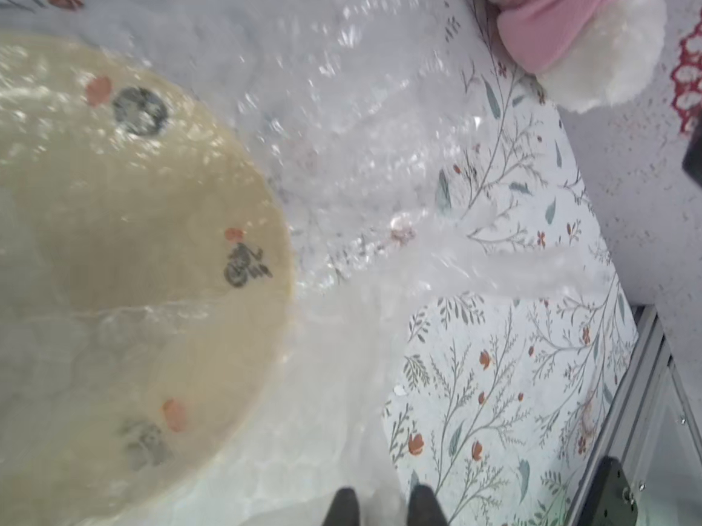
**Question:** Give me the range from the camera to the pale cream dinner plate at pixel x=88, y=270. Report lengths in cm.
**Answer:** 15.2

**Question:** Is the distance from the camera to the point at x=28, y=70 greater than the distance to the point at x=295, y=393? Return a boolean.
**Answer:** False

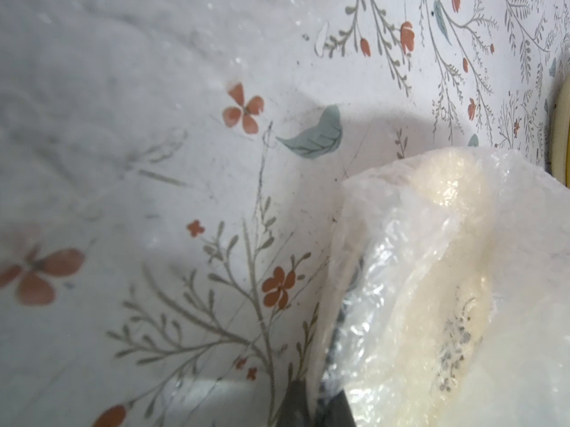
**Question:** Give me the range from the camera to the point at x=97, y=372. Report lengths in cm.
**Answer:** 6.6

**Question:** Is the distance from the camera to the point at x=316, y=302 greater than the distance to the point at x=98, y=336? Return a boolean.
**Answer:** True

